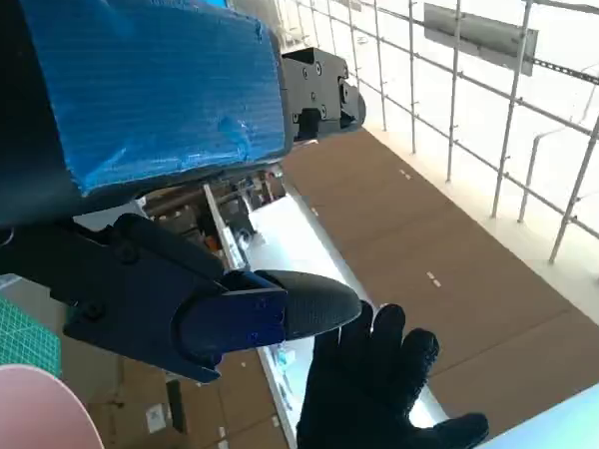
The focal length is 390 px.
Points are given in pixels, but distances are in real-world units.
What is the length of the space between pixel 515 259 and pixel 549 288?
23.0cm

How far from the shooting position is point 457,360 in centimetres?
185.0

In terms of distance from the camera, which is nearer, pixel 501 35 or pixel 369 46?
pixel 501 35

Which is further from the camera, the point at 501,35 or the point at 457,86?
the point at 457,86

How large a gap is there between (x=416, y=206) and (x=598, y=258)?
1.117m

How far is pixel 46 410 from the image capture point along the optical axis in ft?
1.108

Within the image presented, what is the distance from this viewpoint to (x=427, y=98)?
11.220ft

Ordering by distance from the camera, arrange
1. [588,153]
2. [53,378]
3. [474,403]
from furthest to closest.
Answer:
[588,153] → [474,403] → [53,378]

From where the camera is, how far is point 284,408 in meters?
1.894

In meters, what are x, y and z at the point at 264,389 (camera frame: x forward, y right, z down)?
(1.985, -0.182, 0.847)

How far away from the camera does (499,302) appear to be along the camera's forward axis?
2.013m

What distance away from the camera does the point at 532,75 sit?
2382mm

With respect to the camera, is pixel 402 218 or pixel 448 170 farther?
pixel 448 170

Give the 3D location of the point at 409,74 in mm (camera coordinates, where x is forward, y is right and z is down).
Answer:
(3475, 972, -1324)

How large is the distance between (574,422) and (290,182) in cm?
249.0

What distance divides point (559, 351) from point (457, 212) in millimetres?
1017

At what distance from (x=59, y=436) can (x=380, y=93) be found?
4069mm

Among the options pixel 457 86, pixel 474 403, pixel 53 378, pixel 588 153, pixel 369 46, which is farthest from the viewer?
pixel 369 46

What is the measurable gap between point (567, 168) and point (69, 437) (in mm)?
2855

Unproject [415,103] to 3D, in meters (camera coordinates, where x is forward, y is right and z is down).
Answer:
(3.485, 1.027, -1.071)

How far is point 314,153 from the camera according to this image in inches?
131.79

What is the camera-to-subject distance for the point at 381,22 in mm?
3612

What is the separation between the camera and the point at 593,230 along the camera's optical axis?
235.6cm
